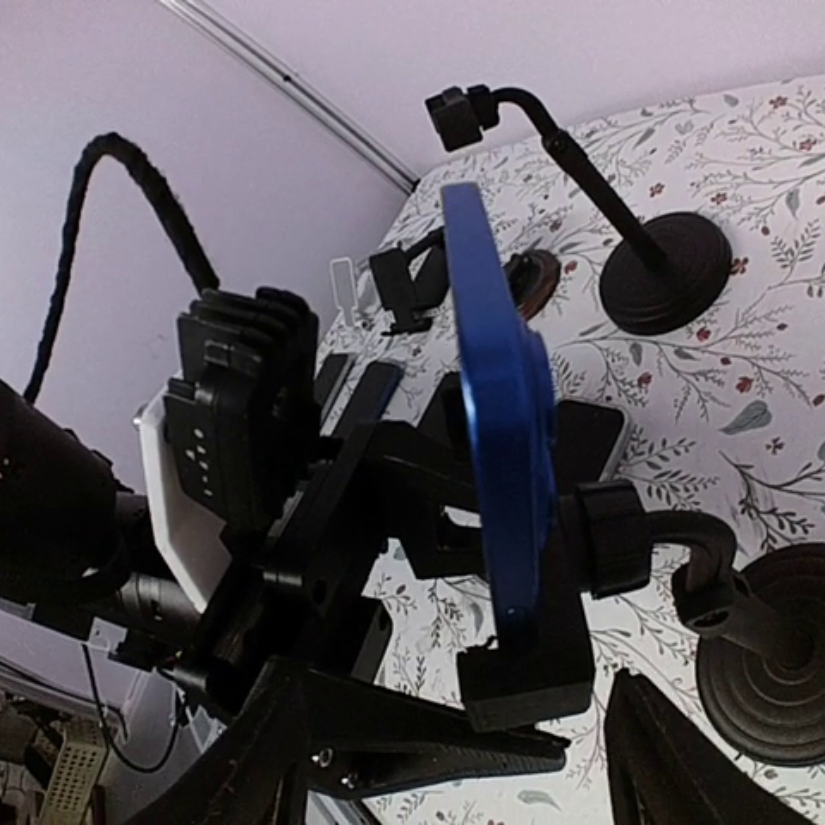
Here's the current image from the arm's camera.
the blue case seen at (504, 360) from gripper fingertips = 0.065 meters
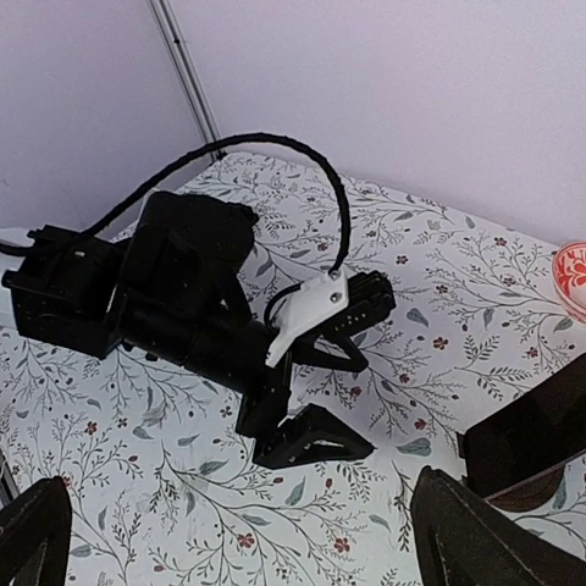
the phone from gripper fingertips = 0.282 meters
